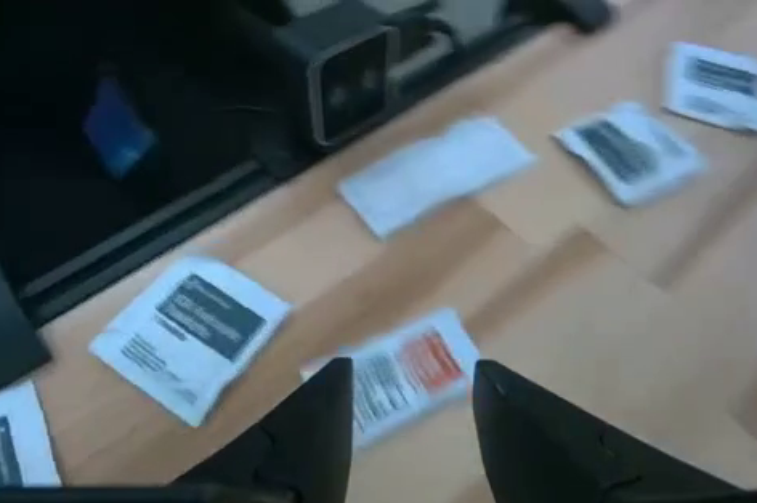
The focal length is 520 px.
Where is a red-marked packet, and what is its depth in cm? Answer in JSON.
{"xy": [403, 377], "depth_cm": 18.6}
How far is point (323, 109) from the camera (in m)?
0.220
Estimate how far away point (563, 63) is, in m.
0.278
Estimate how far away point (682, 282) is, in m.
0.209
